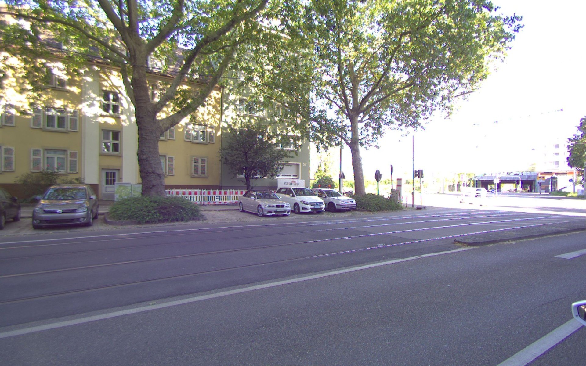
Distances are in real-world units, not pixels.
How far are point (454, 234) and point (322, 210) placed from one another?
9959 millimetres

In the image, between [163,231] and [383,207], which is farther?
[383,207]

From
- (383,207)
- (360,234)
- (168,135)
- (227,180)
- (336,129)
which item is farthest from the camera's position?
(227,180)

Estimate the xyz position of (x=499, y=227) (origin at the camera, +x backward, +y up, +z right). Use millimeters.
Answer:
(-10553, -1418, 7171)

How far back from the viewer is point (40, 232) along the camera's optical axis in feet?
30.7

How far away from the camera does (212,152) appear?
27.7 metres

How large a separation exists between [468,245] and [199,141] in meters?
24.0

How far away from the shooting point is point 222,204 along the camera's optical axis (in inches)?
806

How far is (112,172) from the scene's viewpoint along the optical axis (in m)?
23.5

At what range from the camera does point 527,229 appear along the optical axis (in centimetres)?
946

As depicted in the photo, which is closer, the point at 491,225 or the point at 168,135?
the point at 491,225

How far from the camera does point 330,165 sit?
6685cm

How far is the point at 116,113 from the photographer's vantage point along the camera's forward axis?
23.3m

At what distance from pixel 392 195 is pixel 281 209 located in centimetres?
974

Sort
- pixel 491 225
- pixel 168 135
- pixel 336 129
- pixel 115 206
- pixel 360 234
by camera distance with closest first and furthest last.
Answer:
pixel 360 234 < pixel 491 225 < pixel 115 206 < pixel 336 129 < pixel 168 135

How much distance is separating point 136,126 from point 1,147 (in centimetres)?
1348

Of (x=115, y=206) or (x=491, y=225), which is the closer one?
(x=491, y=225)

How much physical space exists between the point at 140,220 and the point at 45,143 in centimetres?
1486

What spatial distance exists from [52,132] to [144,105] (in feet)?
41.5

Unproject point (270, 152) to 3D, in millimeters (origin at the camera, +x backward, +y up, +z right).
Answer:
(-27395, 2828, -2246)

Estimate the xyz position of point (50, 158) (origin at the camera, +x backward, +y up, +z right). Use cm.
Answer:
(-2162, 184, -1758)

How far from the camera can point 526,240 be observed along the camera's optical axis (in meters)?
8.23

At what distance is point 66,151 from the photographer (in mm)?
21780
